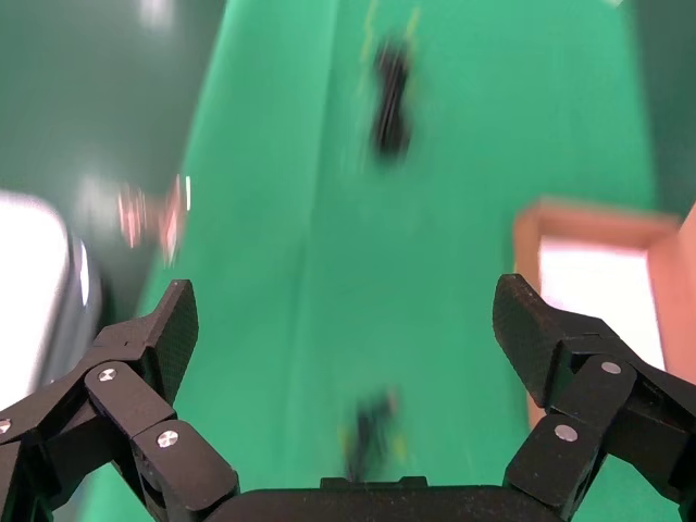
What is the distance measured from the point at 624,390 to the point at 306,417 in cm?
39.4

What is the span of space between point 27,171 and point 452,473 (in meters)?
0.55

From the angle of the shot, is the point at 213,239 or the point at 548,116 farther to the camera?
the point at 548,116

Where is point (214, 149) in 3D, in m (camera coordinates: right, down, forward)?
(-0.159, -0.133, 0.557)

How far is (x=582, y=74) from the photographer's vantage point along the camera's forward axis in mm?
742

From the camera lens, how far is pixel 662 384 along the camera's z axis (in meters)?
0.10

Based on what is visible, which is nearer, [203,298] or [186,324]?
[186,324]

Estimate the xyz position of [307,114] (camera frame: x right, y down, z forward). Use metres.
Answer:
(-0.053, -0.187, 0.606)

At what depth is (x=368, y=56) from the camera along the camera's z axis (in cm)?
66.6

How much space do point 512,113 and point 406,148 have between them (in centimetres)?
17.8

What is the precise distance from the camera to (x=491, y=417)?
1.645 feet

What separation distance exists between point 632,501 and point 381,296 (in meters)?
0.33

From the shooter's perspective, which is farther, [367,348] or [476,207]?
[476,207]

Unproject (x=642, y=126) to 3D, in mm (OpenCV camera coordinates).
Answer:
(430, -197, 725)

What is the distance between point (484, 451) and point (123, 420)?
46.7 cm

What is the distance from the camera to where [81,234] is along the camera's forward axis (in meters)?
0.48

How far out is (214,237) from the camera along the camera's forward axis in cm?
51.2

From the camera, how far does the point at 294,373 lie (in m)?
0.47

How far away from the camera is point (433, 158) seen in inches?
24.60

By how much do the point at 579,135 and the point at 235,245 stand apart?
0.51 metres

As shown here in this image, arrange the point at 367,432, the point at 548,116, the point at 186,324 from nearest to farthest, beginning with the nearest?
1. the point at 186,324
2. the point at 367,432
3. the point at 548,116

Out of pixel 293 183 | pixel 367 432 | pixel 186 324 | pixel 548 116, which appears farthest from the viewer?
pixel 548 116

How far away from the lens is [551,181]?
2.131 feet
